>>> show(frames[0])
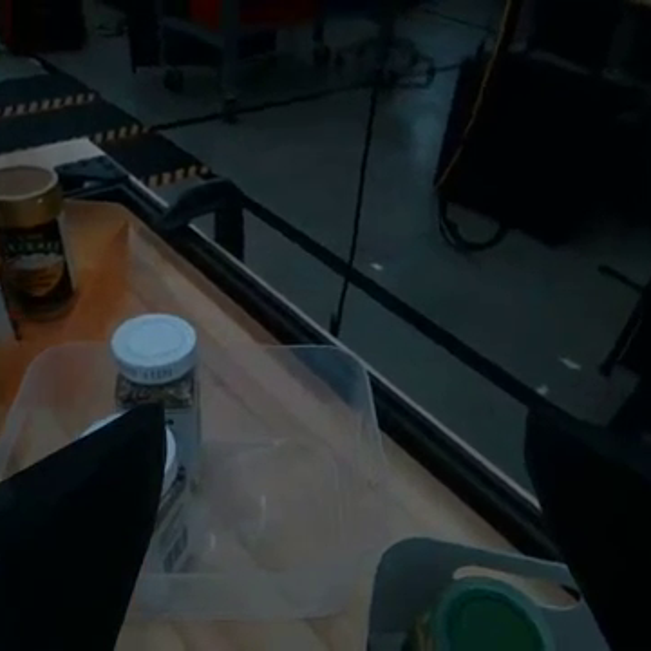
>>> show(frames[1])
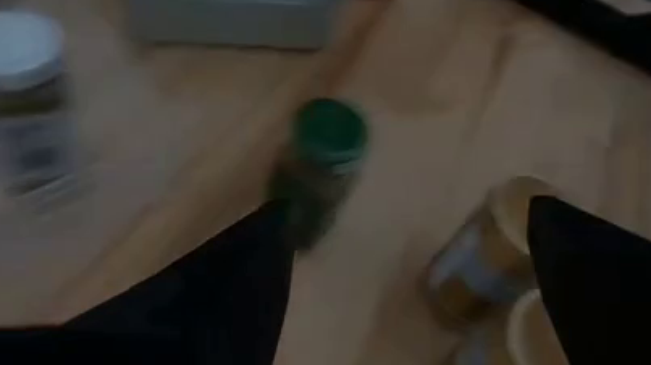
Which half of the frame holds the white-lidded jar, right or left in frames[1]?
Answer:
Left.
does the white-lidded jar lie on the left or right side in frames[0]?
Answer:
Left.
